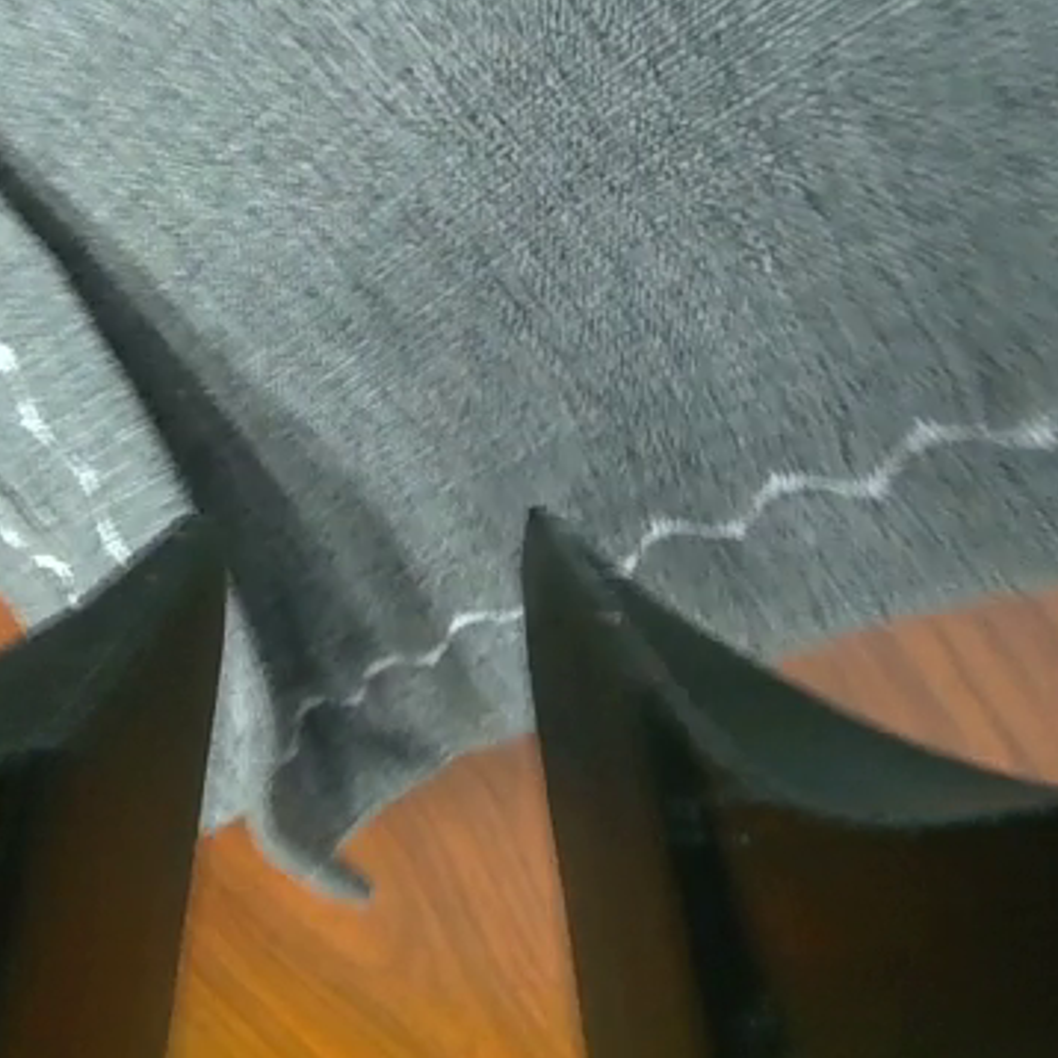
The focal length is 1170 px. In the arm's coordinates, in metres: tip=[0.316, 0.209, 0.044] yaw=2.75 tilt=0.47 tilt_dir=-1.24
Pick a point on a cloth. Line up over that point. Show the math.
Cloth: at (701, 113)
Going straight down, the gripper lands at: (442, 411)
Offset right in the picture ≈ 0.032 m
Offset up in the picture ≈ 0.049 m
Picture right, in the arm's axes = (cos(yaw), sin(yaw)) = (cos(2.75), sin(2.75)) = (-0.924, 0.382)
Picture up, in the arm's axes = (-sin(yaw), cos(yaw)) = (-0.382, -0.924)
Move = offset right × picture right + offset up × picture up = 0.032 × (-0.924, 0.382) + 0.049 × (-0.382, -0.924) = (-0.048, -0.033) m
Goal = tip + move = (0.316, 0.209) + (-0.048, -0.033) = (0.268, 0.176) m
Length of the move = √((-0.048)² + (-0.033)²) = 0.058 m
Already lined up (within 0.02 m)? 0.058 ≥ 0.02, so no
